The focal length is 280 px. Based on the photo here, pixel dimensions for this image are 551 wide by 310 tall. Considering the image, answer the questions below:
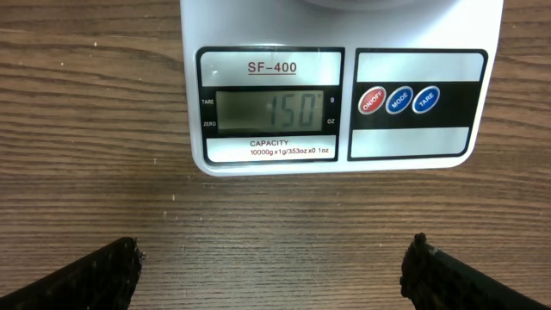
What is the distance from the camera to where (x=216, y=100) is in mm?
131

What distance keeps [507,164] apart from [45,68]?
267 mm

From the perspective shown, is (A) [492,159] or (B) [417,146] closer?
(B) [417,146]

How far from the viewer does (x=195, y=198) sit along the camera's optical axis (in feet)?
0.518

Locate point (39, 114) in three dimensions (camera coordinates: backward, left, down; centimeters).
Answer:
(-14.2, 12.2, -2.1)

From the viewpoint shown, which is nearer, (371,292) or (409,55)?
(409,55)

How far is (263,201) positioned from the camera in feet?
0.532

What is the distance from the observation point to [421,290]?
9.0 cm

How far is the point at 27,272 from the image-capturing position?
0.156m

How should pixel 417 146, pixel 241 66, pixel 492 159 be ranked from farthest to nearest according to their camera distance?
pixel 492 159, pixel 417 146, pixel 241 66

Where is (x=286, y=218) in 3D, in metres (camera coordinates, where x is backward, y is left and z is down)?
(-0.165, -0.006, 0.037)

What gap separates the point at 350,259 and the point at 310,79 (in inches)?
4.48

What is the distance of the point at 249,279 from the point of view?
0.171m

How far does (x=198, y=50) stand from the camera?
0.125 meters

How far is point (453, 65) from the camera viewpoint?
0.137m

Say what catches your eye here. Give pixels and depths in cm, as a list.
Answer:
- scale (413, 146): 14.8 cm

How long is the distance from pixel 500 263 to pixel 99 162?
0.848 ft

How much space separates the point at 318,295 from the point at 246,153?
106 millimetres
